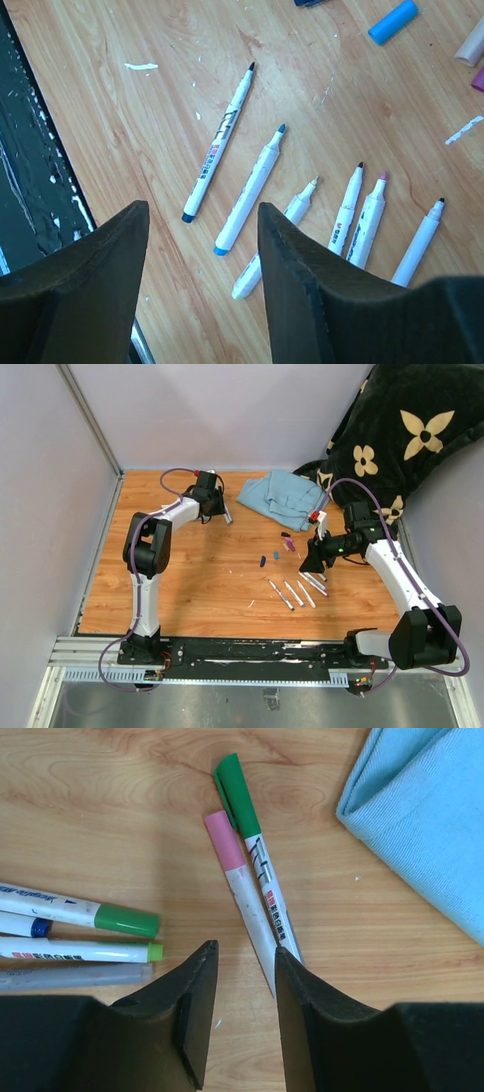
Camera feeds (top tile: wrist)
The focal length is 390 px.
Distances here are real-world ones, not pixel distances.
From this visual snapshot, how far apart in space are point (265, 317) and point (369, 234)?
0.104 metres

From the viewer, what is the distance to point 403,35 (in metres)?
0.259

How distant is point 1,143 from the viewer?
0.383 m

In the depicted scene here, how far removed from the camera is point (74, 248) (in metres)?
0.097

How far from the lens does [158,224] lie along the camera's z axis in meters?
0.330

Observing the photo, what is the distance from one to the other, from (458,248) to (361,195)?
0.221 feet

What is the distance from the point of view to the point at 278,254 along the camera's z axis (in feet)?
0.333

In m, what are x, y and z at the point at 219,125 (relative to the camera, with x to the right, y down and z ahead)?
(-0.018, -0.046, 0.306)

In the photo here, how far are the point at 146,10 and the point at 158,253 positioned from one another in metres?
0.209

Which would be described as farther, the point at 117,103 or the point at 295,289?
the point at 117,103

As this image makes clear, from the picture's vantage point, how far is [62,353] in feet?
0.225

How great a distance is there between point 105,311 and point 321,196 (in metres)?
0.211

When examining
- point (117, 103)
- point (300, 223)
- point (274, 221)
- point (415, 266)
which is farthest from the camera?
point (117, 103)

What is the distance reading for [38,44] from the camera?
0.364m

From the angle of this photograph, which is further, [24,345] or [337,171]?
[337,171]

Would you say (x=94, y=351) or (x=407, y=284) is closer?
(x=94, y=351)

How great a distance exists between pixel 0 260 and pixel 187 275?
219mm

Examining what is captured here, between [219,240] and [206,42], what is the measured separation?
157 mm

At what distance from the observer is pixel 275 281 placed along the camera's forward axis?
4.21 inches

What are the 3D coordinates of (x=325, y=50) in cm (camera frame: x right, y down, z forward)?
(6.0, -9.4, 27.6)

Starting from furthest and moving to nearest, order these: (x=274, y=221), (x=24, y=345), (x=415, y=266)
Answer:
(x=415, y=266) > (x=274, y=221) > (x=24, y=345)

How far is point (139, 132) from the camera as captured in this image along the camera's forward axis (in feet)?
1.085

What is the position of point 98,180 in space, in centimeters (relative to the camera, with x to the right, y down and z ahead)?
(-13.1, -0.1, 34.8)
